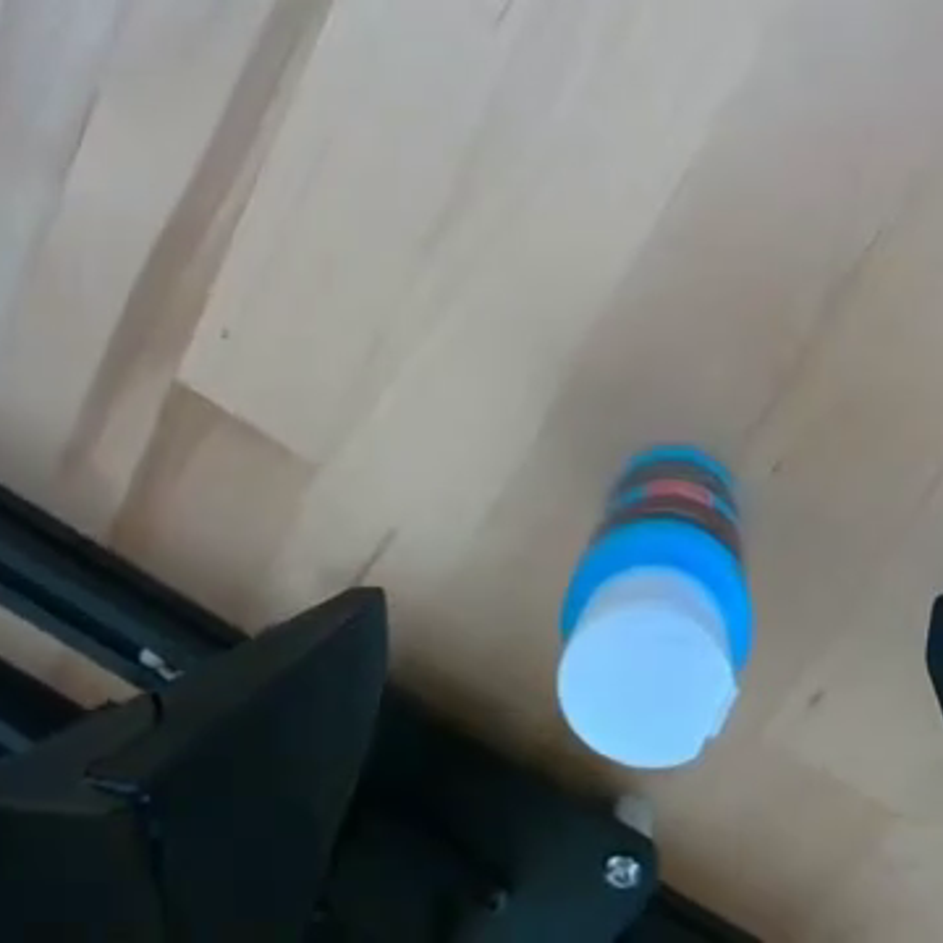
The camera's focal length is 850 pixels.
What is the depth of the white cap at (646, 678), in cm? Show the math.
Actual size ≈ 3.1 cm
Edges: (608, 756), (696, 581)
Size in the image = √((696 - 608)² + (756 - 581)²) = 196 px
Distance from the camera = focal length · actual size / size in the image = 850 · 3.1 / 196 = 13.4 cm
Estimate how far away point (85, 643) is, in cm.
23.7
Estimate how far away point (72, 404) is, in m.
0.240
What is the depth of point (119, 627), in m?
0.235
